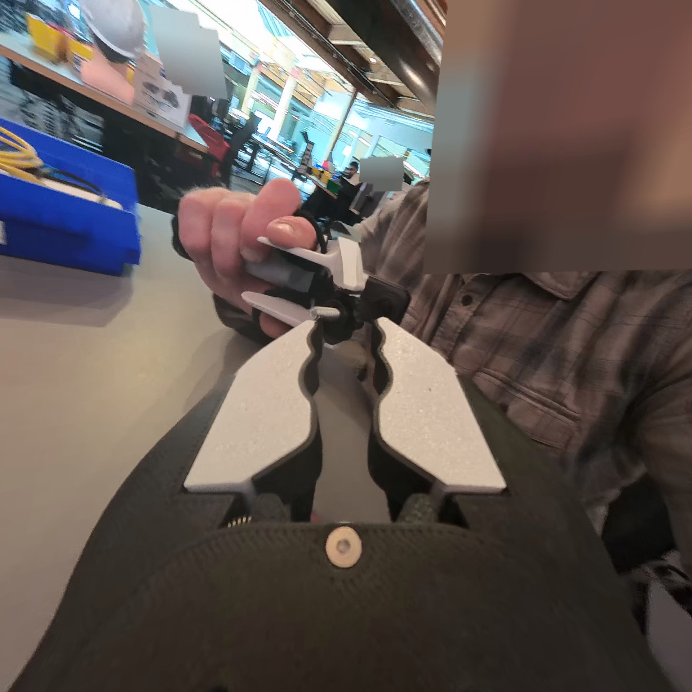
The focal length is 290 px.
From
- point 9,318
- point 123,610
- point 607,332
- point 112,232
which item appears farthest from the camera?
point 112,232

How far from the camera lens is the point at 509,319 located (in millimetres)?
320

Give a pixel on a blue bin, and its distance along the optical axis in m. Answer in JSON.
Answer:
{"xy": [67, 224], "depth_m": 0.352}

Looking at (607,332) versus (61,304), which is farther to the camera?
(61,304)

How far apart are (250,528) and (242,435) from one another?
0.025 m

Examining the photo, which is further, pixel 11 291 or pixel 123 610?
pixel 11 291

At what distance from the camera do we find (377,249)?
0.476 m

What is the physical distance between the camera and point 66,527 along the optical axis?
19.5 cm

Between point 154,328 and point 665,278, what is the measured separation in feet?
1.739

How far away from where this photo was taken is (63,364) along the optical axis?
0.922ft

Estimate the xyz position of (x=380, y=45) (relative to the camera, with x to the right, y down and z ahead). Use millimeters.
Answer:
(468, -4044, 3904)

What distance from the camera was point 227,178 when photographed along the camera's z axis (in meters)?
2.312

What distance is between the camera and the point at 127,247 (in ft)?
1.301

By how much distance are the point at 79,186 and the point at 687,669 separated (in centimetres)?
95.7

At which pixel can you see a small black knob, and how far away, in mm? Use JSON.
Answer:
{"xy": [338, 331], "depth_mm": 135}

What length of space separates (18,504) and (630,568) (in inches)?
35.59

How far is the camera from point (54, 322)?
31.2 cm

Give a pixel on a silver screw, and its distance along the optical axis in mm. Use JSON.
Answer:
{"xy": [324, 310], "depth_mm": 128}

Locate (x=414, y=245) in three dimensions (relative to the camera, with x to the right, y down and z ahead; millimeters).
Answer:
(98, -143, 415)

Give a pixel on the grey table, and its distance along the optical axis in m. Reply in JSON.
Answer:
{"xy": [93, 393], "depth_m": 0.273}

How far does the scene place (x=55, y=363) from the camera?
0.913 ft
